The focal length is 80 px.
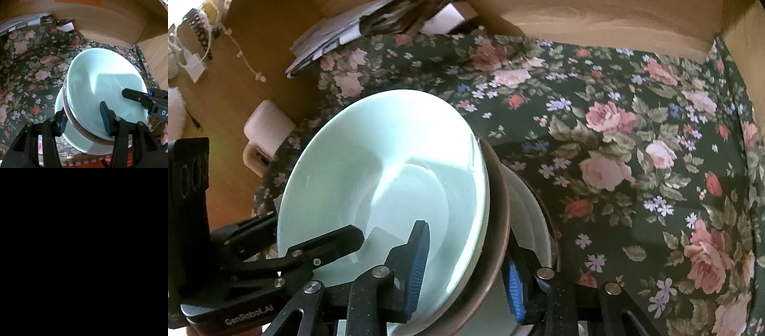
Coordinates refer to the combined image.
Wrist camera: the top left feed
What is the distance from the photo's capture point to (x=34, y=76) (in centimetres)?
19.5

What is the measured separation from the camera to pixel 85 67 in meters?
0.131

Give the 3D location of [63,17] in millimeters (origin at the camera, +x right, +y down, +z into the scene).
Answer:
(-94, -296, 251)

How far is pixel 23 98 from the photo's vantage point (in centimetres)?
15.2

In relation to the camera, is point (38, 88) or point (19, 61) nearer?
point (38, 88)

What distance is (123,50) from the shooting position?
1.362 feet

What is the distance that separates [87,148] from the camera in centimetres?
10.1

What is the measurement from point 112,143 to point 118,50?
0.450 m

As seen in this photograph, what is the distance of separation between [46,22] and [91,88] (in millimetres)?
259

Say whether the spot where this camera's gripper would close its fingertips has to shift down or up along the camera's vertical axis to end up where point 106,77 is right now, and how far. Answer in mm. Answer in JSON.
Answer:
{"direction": "up", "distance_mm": 45}

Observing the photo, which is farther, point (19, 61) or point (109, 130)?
point (19, 61)

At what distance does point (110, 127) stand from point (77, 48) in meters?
0.310

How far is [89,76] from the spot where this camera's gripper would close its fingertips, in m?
0.049

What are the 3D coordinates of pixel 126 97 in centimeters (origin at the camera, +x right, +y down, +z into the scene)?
(7.9, 2.5, 13.0)

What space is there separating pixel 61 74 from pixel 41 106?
0.105 metres

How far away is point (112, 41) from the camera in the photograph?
1.301 feet

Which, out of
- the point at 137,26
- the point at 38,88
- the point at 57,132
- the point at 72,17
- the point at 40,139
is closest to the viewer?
the point at 57,132

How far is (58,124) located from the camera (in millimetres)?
71

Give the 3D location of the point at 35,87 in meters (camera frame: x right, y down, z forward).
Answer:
(-0.124, 0.009, 0.178)

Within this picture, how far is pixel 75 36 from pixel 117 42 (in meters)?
0.278

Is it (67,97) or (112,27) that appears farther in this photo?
(112,27)

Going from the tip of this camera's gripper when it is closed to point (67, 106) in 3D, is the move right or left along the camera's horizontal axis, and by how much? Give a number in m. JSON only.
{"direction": "left", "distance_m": 0.021}

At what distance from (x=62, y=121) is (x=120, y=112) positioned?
0.103 meters

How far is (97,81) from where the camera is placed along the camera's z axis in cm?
14.7

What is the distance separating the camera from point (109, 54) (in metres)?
0.137

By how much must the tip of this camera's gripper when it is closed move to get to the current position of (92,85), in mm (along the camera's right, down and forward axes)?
(14, -30, 11)

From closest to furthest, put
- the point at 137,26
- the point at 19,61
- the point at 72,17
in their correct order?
the point at 19,61 < the point at 72,17 < the point at 137,26
